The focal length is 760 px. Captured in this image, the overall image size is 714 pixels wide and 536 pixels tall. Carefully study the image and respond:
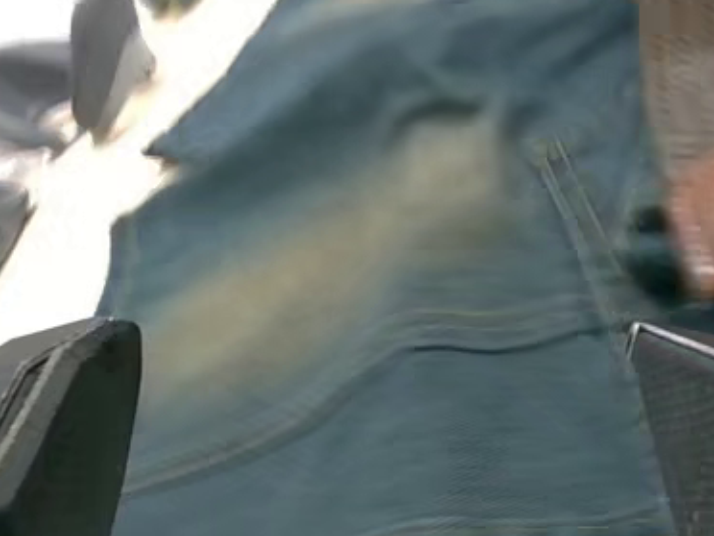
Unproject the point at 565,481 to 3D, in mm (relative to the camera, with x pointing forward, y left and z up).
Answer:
(176, -49, -50)

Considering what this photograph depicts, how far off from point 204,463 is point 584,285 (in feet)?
0.478

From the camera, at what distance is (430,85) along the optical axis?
31.8 cm

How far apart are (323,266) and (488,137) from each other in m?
0.079

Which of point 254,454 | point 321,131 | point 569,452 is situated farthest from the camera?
point 321,131

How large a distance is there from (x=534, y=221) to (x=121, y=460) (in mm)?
183

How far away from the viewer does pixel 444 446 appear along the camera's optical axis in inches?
8.08

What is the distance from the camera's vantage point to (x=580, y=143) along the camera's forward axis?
0.843 ft

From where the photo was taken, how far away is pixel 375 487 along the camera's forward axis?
0.210 meters

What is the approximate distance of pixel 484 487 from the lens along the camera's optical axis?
0.614 ft

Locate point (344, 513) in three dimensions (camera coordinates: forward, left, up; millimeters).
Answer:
(210, 4, -70)

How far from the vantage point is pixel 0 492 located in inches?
2.32

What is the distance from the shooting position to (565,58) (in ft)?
0.934

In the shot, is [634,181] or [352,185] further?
[352,185]

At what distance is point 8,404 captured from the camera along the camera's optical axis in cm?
6.8

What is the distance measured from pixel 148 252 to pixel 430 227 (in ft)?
0.651

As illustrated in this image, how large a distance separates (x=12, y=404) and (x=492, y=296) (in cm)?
18.3

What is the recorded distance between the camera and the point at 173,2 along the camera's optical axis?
656 millimetres

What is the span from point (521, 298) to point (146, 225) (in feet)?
0.861

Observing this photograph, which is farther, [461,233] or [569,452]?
[461,233]

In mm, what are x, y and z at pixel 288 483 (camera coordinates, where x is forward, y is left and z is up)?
(234, 22, -68)

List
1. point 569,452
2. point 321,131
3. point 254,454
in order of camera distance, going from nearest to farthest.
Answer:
point 569,452
point 254,454
point 321,131

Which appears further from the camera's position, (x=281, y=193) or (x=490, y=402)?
(x=281, y=193)
